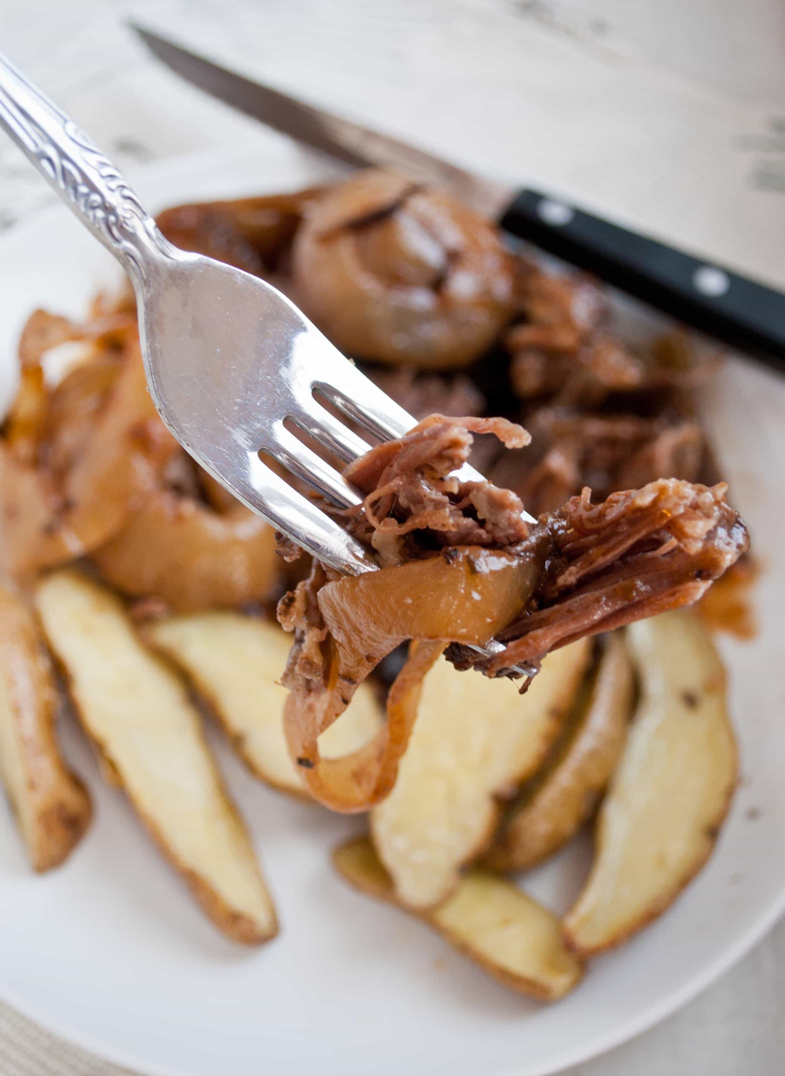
Estimate how far the pot roast meat at (x=476, y=587) lies from the fork tine at (x=293, y=514) in the physical scene.
1. 0.01 m
2. 0.03 m
2. 0.03 m
Of the stainless steel knife blade and the caramelized onion slice at (x=368, y=637), which one is farther from the camera?
1. the stainless steel knife blade
2. the caramelized onion slice
1. the stainless steel knife blade
Which is closer to where the photo was taken from, the potato wedge at (x=155, y=752) or the pot roast meat at (x=476, y=587)?
1. the potato wedge
2. the pot roast meat
2. the pot roast meat
